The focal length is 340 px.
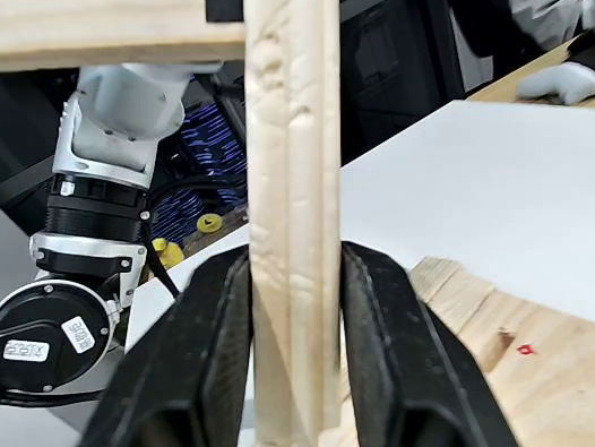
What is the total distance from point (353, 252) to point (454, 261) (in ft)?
0.871

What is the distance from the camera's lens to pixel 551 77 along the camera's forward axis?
1.697 feet

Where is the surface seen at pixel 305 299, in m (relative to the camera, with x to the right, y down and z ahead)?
(0.002, 0.018, 0.082)

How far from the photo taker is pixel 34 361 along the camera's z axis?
0.733ft

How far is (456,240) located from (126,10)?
36.0 cm

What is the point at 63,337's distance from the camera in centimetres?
22.5

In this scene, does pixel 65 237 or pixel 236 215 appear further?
pixel 236 215

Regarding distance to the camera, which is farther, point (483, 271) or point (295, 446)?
point (483, 271)

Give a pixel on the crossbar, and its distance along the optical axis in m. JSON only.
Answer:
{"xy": [72, 5], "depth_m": 0.077}

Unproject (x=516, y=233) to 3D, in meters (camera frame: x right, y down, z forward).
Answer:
(0.215, 0.010, 0.338)

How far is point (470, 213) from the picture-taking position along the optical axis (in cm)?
39.2

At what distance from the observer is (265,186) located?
80 mm

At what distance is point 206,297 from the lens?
69 millimetres

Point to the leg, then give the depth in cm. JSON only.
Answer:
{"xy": [292, 221], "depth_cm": 8.1}

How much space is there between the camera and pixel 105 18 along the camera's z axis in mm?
78

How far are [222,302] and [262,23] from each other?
0.062 metres

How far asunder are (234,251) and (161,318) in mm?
26

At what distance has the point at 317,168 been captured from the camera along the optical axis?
0.080 meters

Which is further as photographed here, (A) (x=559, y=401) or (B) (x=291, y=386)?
(A) (x=559, y=401)
